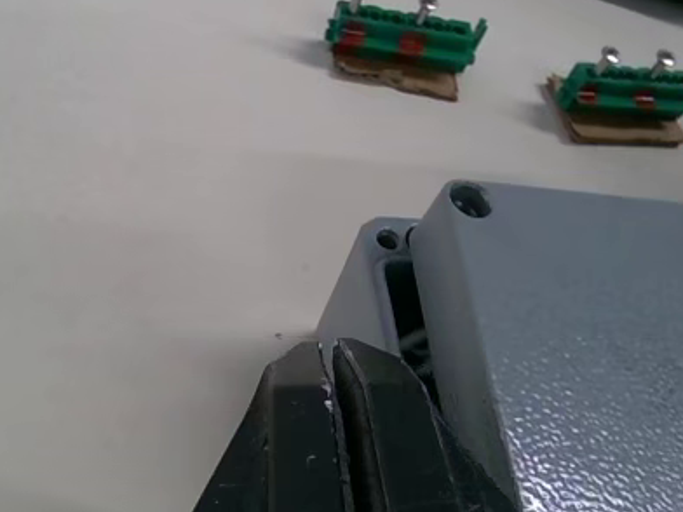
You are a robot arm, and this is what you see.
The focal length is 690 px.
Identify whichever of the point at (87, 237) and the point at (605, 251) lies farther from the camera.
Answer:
point at (87, 237)
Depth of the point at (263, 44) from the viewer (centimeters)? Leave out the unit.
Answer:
22.4
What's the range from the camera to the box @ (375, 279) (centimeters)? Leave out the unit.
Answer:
11.9
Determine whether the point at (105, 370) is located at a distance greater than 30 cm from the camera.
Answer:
No
